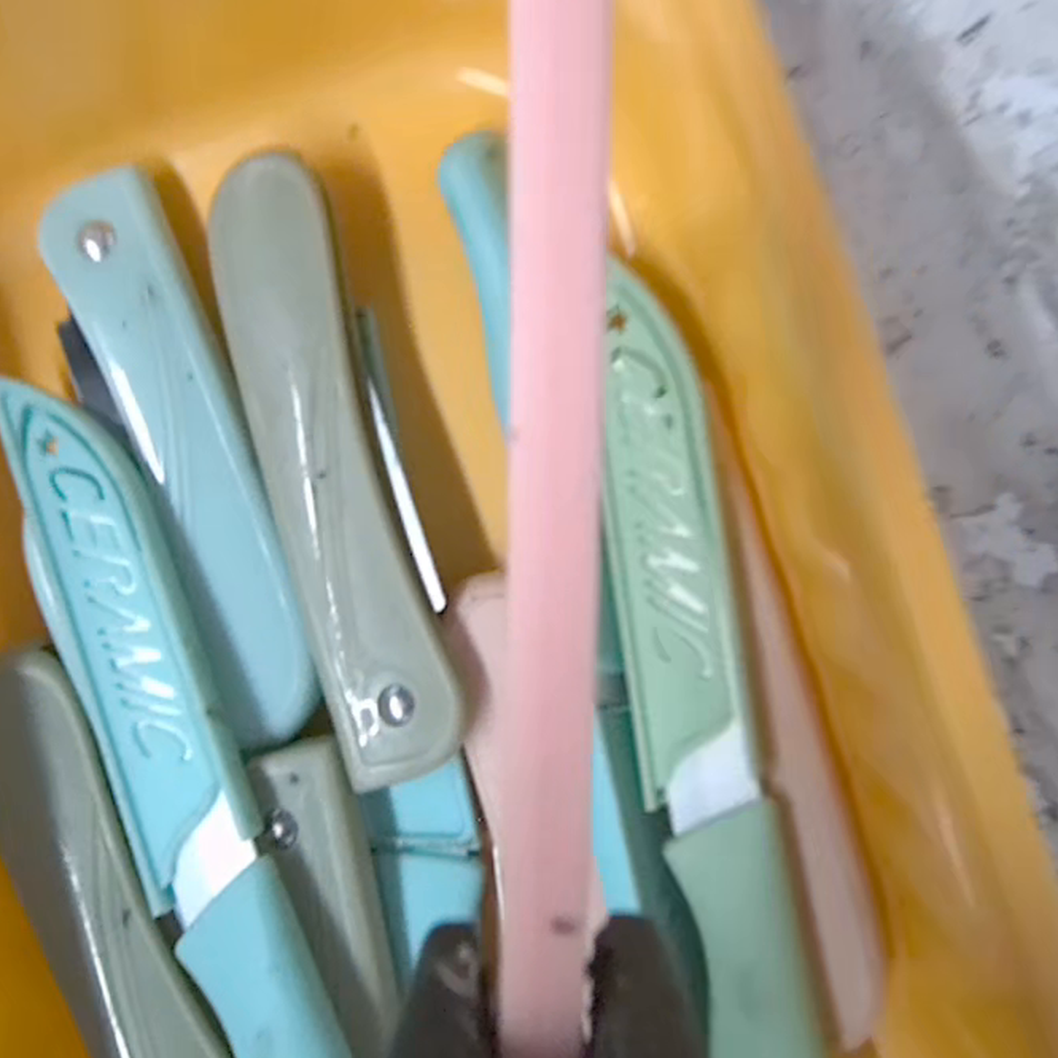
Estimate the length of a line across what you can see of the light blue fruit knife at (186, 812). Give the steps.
Real size ≈ 2.2 cm
Edges: (127, 834), (251, 789)
Apparent size = √((251 − 127)² + (834 − 789)²) = 132 px
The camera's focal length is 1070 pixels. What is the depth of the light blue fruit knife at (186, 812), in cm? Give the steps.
Depth = focal length × real size ÷ apparent size = 1070 × 2.2 ÷ 132 = 17.8 cm
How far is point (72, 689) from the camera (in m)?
0.18
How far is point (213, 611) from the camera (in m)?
0.18
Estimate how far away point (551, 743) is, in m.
0.07
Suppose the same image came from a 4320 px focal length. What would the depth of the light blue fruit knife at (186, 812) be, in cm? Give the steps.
Depth = focal length × real size ÷ apparent size = 4320 × 2.2 ÷ 132 = 72.0 cm
